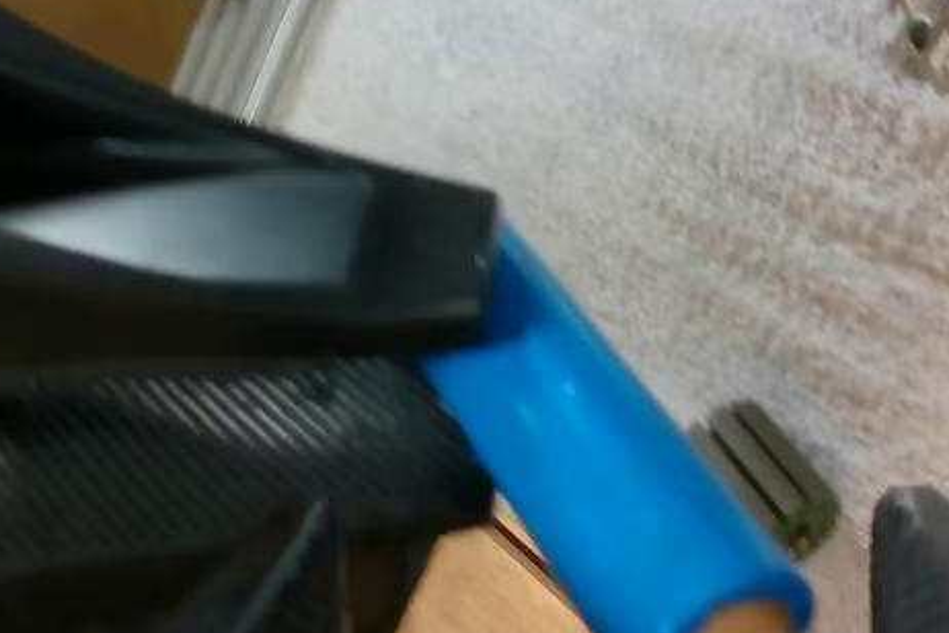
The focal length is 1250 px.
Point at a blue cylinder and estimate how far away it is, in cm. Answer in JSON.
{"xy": [682, 586], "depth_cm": 10.7}
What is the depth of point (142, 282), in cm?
12.0
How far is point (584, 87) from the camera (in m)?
0.49
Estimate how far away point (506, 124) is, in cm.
52.0
